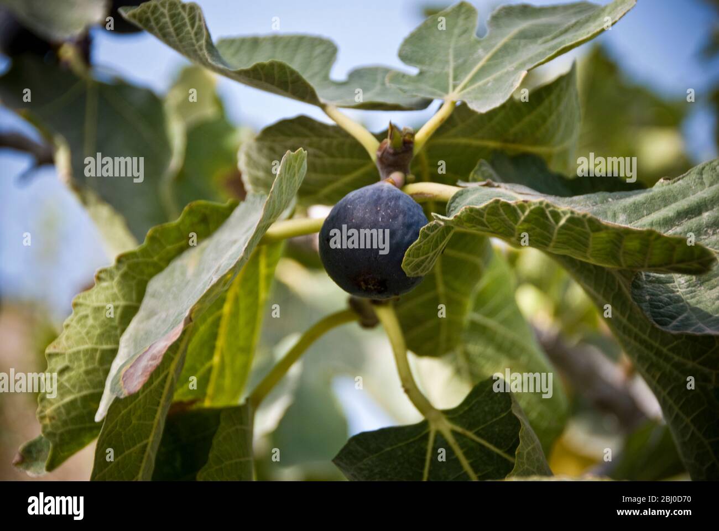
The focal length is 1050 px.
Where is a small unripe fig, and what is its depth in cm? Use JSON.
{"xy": [371, 241], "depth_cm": 34.5}
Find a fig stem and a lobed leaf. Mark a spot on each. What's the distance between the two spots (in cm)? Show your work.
Fig stem: at (297, 354), depth ≈ 44.8 cm
Lobed leaf: at (443, 147), depth ≈ 44.0 cm
Gap across the image ≈ 10.7 cm
Depth gap = 44.8 − 44.0 = 0.8 cm
Total distance = √(gap across the image² + depth gap²) = √(10.7² + 0.8²) = 10.7 cm
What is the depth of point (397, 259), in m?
0.347
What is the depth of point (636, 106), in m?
0.871
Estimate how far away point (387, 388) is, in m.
0.683
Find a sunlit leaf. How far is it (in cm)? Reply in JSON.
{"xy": [197, 284], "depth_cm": 36.1}
